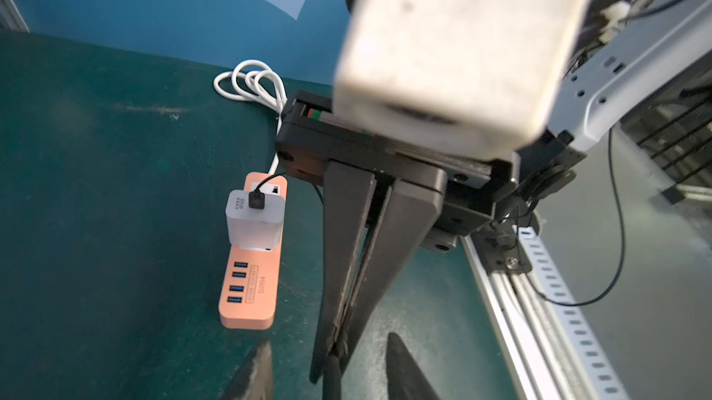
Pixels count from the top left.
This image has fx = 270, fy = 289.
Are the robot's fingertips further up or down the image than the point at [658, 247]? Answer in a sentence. The robot's fingertips are further down in the image.
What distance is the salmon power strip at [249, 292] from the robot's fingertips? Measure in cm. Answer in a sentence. Measured at the fingertips, my distance to the salmon power strip at [249, 292] is 17.5 centimetres.
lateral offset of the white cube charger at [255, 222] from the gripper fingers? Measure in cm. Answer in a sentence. With respect to the gripper tips, the lateral displacement of the white cube charger at [255, 222] is 6.5 centimetres left.
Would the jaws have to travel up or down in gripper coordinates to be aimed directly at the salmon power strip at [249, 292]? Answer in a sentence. For pointing at the salmon power strip at [249, 292], the required vertical shift in the gripper's own frame is down.
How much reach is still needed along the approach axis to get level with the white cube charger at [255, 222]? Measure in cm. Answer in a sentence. Looking down the gripper's axis, the fingertips are behind the white cube charger at [255, 222] by 13.8 centimetres.
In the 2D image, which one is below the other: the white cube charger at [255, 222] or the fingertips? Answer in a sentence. In the 2D image, the fingertips are below the white cube charger at [255, 222].
